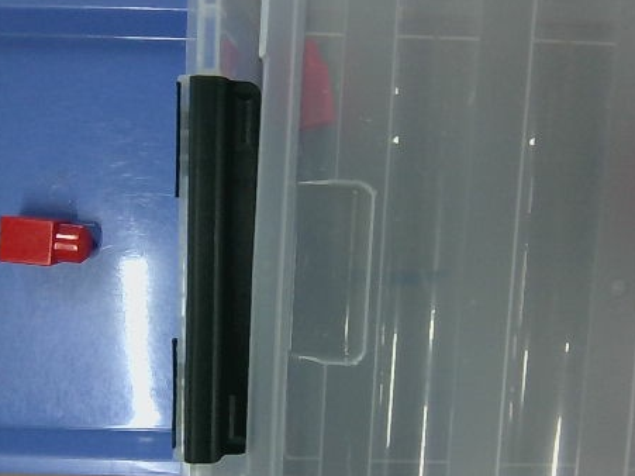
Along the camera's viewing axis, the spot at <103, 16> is 43.2 centimetres out.
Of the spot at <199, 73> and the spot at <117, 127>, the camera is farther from the spot at <117, 127>.
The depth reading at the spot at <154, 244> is 46.7 centimetres.
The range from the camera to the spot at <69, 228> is 44.3 centimetres.
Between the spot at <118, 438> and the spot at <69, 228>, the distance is 15.9 centimetres.
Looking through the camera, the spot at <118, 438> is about 47.0 centimetres away.
